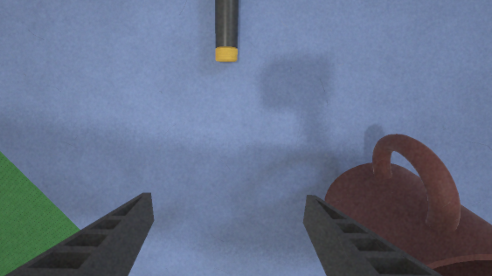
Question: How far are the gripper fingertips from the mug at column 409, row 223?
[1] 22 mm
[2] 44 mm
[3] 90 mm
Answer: [3] 90 mm

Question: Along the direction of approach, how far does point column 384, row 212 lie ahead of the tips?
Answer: 13 mm

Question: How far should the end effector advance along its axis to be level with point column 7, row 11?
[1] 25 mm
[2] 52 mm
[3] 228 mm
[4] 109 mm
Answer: [4] 109 mm

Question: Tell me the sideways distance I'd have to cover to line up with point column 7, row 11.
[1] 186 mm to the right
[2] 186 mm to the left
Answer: [2] 186 mm to the left

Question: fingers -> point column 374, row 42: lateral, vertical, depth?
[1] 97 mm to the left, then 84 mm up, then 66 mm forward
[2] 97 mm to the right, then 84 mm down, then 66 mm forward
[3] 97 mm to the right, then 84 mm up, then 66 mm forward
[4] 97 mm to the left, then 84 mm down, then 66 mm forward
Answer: [3] 97 mm to the right, then 84 mm up, then 66 mm forward

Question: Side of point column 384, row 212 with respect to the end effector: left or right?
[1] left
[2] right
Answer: [2] right

